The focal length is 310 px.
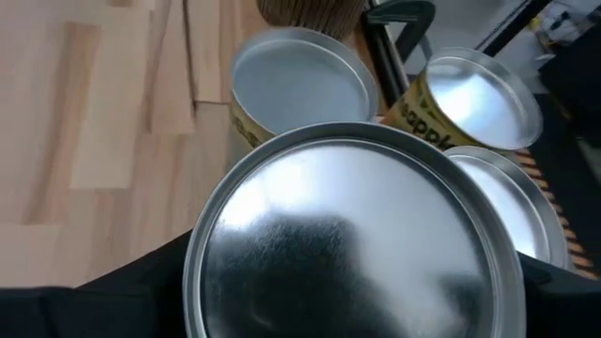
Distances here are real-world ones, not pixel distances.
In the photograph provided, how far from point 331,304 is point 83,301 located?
1.92 inches

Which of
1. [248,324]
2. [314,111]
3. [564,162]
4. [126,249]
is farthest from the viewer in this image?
[564,162]

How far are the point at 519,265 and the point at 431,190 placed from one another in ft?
0.085

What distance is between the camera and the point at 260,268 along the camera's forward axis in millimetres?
73

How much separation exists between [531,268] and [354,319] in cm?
4.0

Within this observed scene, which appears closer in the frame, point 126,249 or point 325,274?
point 325,274

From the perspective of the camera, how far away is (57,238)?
0.213 m

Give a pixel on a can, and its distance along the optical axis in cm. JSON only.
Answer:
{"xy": [352, 238], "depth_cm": 7.6}

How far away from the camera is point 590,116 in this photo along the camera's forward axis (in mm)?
1810

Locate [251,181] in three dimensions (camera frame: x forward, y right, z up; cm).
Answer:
(8.0, -1.2, -0.3)

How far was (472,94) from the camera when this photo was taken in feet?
0.522

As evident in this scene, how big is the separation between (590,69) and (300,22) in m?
2.295

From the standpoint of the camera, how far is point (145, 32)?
31.3 centimetres

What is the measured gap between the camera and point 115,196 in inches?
9.22

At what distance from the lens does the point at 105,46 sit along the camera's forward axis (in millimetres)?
293

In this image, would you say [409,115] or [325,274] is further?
[409,115]

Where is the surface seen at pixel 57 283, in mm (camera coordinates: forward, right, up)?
(201, -161, -75)

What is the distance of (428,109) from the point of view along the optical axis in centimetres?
15.1
